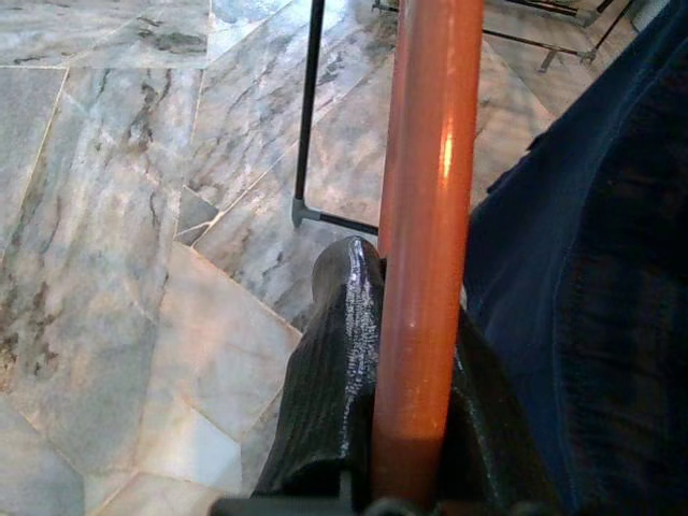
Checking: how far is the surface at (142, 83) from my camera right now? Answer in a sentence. The depth of the surface at (142, 83) is 973 millimeters.
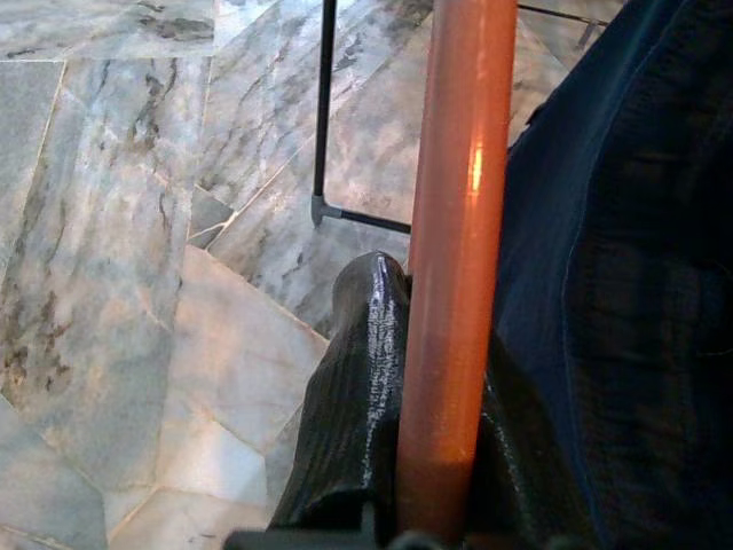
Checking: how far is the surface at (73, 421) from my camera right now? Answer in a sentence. The depth of the surface at (73, 421) is 728 millimeters.
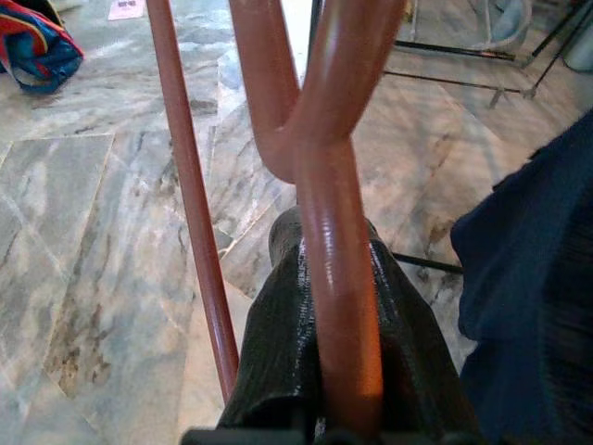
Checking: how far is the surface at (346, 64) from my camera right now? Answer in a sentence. The depth of the surface at (346, 64) is 62 millimeters.
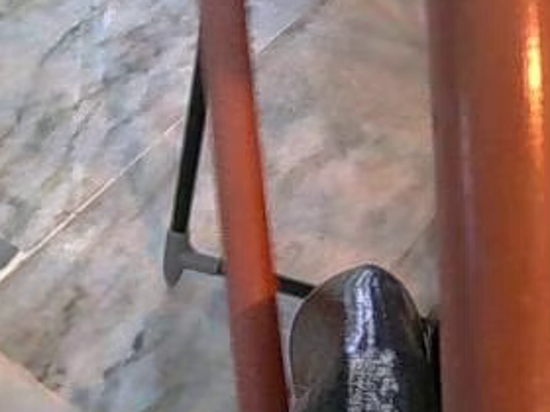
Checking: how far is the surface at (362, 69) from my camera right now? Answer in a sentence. The depth of the surface at (362, 69) is 1026 millimeters.
